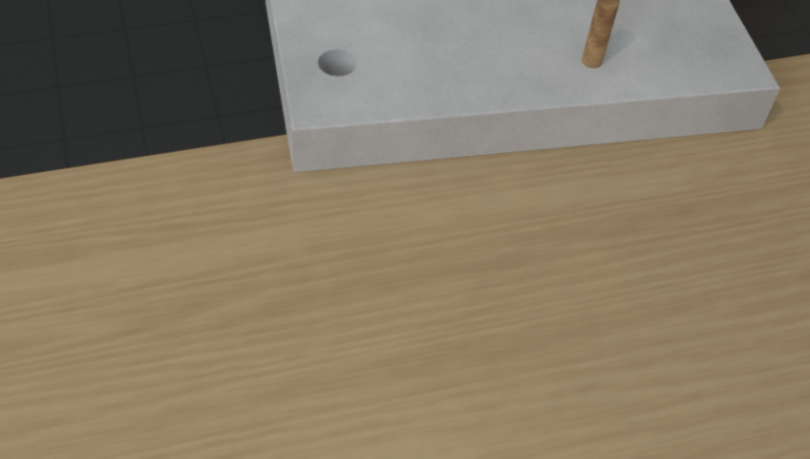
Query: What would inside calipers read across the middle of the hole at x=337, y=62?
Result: 1 cm.
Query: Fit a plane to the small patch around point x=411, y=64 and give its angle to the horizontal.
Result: 0 degrees.
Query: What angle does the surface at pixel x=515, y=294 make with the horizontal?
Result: 0 degrees.
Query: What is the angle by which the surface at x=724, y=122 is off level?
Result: 90 degrees.
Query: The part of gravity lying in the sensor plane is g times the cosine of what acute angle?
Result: 51 degrees.
